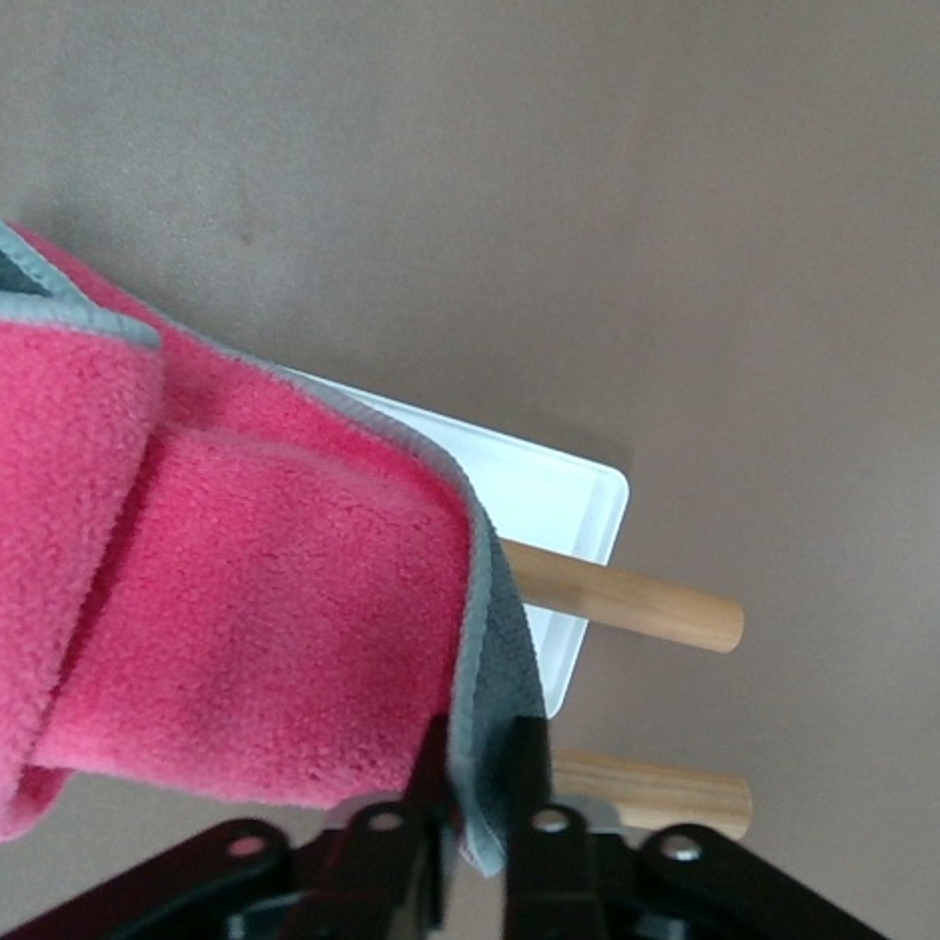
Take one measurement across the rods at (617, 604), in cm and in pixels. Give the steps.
Physical size: about 1.5 cm
Endpoints: (612, 625), (626, 571)
Apparent size = sqrt((626 - 612)^2 + (625 - 571)^2) = 56 px
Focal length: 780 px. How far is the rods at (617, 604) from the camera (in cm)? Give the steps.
Distance from the camera = focal length * physical size / apparent size = 780 * 1.5 / 56 = 20.9 cm
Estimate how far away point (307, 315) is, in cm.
27.2
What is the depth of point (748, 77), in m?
0.31
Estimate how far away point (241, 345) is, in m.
0.27
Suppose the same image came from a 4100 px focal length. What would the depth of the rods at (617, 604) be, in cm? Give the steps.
Distance from the camera = focal length * physical size / apparent size = 4100 * 1.5 / 56 = 109.8 cm
